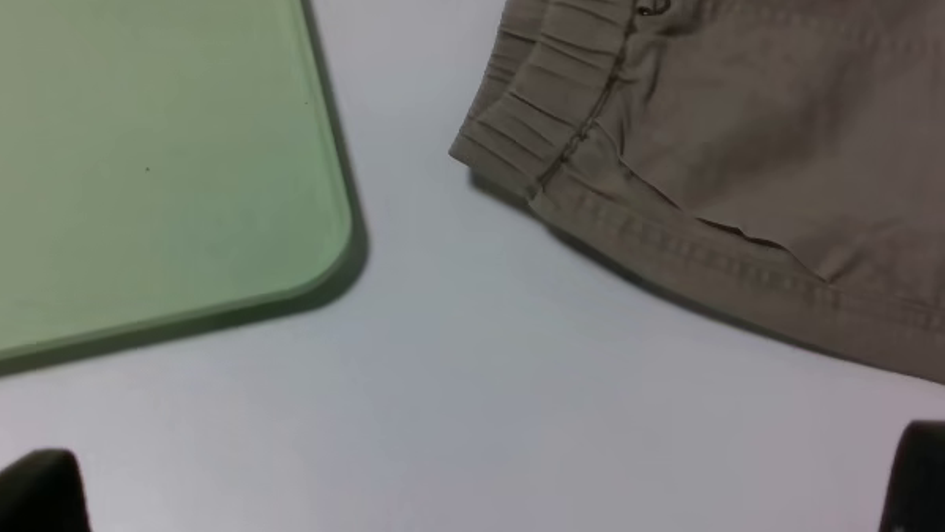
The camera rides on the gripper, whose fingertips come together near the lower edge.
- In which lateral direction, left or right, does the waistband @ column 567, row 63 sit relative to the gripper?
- Right
